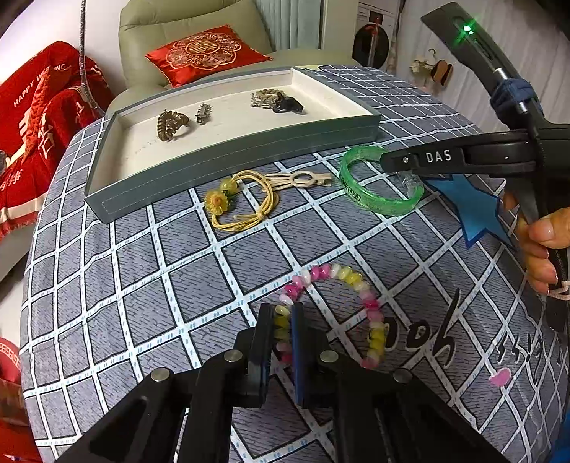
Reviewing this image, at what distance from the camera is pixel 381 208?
167 mm

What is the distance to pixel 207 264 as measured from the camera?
0.144m

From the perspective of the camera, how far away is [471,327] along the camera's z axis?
0.117 meters

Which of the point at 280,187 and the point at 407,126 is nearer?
the point at 280,187

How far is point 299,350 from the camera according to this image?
0.082 meters

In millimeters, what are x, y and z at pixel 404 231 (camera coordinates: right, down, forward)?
(91, -1, 164)

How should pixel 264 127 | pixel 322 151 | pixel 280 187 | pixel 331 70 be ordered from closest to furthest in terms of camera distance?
pixel 280 187 < pixel 322 151 < pixel 264 127 < pixel 331 70

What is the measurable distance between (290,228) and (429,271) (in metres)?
0.105

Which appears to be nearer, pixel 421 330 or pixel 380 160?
pixel 421 330

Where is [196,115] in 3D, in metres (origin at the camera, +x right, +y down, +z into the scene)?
(-0.108, -0.146, 0.254)

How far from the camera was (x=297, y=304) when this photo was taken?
115mm

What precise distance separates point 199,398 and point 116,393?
0.098 m

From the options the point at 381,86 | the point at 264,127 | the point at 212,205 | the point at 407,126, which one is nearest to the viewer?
the point at 212,205

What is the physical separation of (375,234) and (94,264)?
217 mm

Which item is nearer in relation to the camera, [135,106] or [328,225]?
[328,225]

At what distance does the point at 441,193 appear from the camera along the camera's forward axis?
195mm

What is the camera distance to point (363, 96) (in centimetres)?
33.7

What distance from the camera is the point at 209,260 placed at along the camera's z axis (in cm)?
14.6

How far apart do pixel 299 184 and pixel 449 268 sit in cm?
13.5

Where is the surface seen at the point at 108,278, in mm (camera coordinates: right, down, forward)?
(-129, 32, 135)

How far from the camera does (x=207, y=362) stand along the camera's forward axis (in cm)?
6.9

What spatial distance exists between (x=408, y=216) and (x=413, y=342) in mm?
100

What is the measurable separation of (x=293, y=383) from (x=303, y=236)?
93mm
